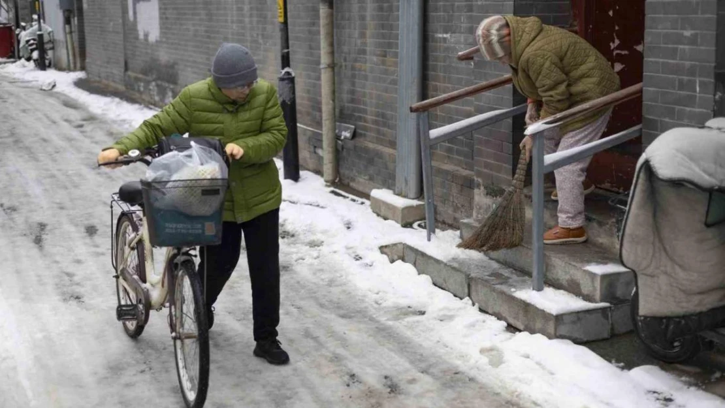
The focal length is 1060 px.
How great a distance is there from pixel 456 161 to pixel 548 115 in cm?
231

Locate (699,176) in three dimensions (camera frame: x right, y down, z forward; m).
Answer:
(1.53, -0.12, 4.82)

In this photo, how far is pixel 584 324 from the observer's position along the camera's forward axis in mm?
5852

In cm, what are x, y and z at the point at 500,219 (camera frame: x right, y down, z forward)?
(86, 10, 665)

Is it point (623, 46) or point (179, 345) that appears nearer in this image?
point (179, 345)

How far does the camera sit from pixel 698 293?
507cm

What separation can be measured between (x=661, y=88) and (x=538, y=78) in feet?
2.60

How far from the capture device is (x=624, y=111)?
7270mm

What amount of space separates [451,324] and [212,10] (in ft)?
29.6

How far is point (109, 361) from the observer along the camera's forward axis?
232 inches

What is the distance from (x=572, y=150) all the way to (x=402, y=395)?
5.77 feet

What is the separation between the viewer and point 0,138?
14.8 m

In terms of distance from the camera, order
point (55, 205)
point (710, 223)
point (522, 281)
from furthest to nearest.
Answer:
1. point (55, 205)
2. point (522, 281)
3. point (710, 223)

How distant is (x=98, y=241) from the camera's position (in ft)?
28.6

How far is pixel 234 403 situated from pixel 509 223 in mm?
2240

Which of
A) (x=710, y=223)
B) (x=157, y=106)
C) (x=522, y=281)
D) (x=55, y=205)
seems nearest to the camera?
(x=710, y=223)

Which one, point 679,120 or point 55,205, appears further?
point 55,205

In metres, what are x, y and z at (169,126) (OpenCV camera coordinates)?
(-1.02, -0.41, 5.61)

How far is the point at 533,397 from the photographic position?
17.1 ft

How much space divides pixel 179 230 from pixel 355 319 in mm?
1938

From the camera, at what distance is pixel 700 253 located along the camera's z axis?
5027 mm

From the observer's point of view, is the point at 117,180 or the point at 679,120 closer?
the point at 679,120

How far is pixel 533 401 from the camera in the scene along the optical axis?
5180 mm
